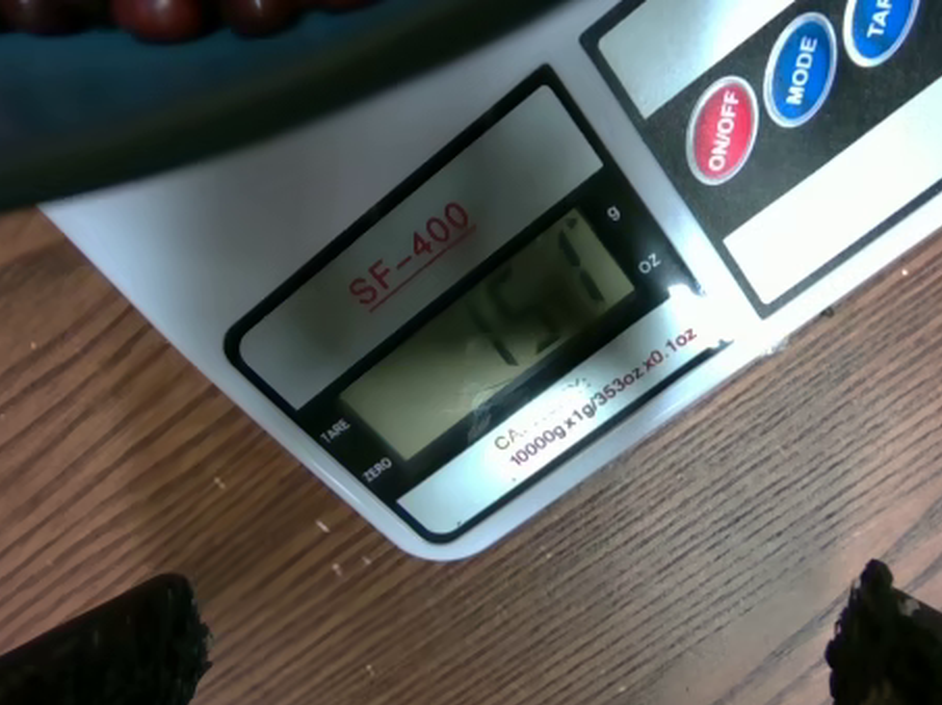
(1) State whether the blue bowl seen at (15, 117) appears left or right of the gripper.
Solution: left
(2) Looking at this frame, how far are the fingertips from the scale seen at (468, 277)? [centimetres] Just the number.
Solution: 5
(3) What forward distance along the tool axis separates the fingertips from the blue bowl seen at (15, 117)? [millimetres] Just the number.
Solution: 32
